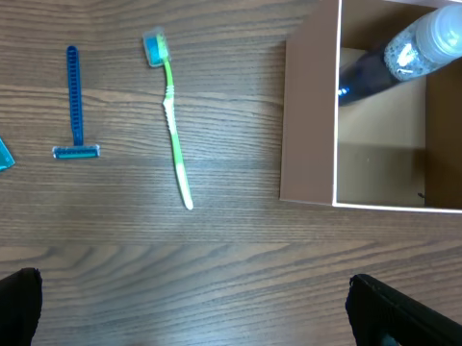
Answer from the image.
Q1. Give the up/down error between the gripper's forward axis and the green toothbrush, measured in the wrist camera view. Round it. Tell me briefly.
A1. That's 2 in up, gripper frame.

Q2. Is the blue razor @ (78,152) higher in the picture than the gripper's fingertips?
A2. Yes.

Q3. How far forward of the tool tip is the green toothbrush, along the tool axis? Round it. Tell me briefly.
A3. Approx. 11 in.

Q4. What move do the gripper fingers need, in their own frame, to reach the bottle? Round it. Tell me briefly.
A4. Go 7 in right, 2 in up and 7 in forward.

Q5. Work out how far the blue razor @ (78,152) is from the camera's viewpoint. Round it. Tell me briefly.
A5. Its depth is about 12 in.

